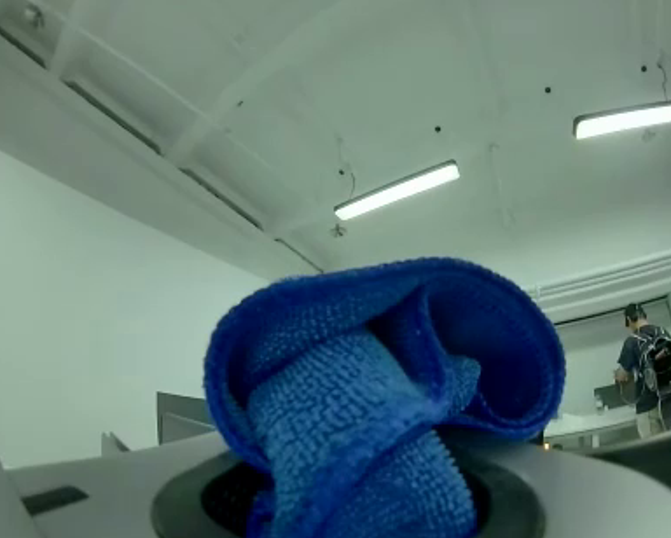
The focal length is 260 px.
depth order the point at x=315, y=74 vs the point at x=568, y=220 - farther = the point at x=568, y=220
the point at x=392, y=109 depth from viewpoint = 7.1 feet
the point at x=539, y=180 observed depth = 8.1 feet
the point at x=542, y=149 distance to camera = 7.1 feet
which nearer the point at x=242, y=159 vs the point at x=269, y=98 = the point at x=269, y=98
